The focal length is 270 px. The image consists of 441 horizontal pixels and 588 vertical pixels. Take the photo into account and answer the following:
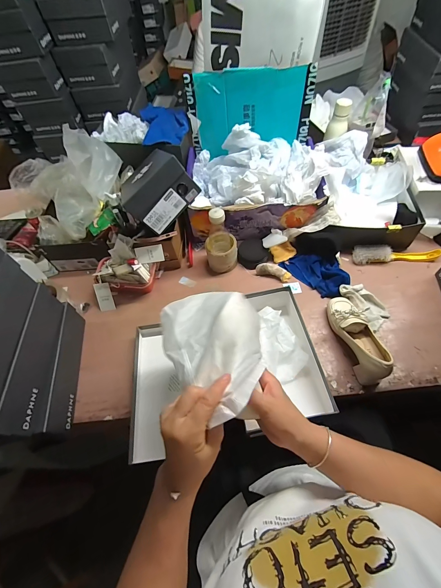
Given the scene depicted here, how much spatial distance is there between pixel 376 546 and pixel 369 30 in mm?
2771

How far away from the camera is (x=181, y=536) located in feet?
0.97

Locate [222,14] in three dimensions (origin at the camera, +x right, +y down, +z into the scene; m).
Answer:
(0.007, -0.650, 0.643)

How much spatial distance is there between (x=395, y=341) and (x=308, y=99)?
2.309ft

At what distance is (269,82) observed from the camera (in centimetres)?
73.4

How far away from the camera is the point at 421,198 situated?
2.780 feet

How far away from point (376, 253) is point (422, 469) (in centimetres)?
56.3

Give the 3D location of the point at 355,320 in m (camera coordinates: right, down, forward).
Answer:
(0.313, 0.063, 0.605)

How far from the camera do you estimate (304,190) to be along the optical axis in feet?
2.36

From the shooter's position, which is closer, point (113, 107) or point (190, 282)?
point (190, 282)

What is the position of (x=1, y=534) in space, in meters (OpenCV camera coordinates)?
(-0.675, 0.743, 0.824)

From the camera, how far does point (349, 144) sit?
2.710ft

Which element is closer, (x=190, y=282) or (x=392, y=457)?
(x=392, y=457)

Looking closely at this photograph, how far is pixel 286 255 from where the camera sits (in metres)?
0.80

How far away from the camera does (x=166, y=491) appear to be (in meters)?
0.29

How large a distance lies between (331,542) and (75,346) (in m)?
0.65

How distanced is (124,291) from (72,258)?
196mm

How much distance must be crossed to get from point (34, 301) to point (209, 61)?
28.82 inches

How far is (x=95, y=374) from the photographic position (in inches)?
26.54

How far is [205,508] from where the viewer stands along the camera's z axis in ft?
1.52

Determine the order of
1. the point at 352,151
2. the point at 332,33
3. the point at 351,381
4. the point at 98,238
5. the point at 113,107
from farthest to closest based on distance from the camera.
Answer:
the point at 332,33
the point at 113,107
the point at 352,151
the point at 98,238
the point at 351,381

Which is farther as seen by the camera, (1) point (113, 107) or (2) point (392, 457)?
(1) point (113, 107)

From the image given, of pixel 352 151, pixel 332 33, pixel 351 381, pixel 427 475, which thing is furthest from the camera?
pixel 332 33
